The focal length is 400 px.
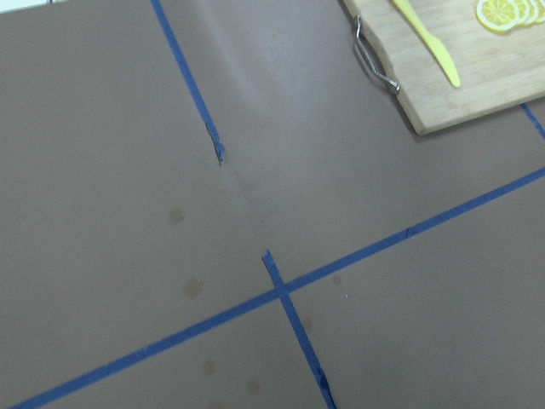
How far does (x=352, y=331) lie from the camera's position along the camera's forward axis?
391 millimetres

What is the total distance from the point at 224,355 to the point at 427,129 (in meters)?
0.350

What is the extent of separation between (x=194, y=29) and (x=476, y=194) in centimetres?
41.0

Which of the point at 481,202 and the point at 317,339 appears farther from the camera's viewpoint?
the point at 481,202

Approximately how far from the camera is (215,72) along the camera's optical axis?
493 mm

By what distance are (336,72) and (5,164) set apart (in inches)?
15.72

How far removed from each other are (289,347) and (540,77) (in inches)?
19.88

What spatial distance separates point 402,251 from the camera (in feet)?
1.419

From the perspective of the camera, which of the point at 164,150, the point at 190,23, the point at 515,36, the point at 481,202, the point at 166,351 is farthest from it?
the point at 515,36

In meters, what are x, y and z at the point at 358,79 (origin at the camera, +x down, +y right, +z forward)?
(-0.166, 0.112, 0.518)

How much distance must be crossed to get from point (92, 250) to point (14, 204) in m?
0.093

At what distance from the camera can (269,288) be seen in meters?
0.396

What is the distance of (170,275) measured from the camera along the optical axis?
38.7cm

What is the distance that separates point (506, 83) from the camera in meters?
0.534

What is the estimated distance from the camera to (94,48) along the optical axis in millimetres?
481

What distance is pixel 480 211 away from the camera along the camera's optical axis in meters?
0.468

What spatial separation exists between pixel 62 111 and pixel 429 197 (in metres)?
0.431

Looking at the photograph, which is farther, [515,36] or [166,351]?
[515,36]

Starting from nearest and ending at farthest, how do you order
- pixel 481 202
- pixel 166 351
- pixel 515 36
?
pixel 166 351 < pixel 481 202 < pixel 515 36

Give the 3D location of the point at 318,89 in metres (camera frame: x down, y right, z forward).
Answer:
(-0.149, 0.058, 0.504)

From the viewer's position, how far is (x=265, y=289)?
1.295ft

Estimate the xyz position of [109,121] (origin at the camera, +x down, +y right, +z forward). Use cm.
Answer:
(-9.6, -18.4, 44.5)
